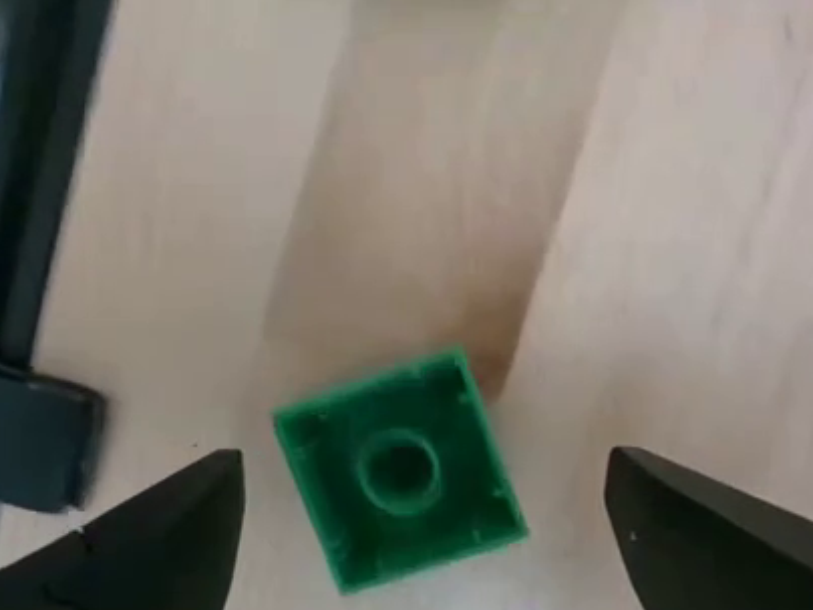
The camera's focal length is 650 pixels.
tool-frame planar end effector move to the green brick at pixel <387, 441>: left: 0.006 m, up: 0.003 m
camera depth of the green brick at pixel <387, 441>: 0.113 m
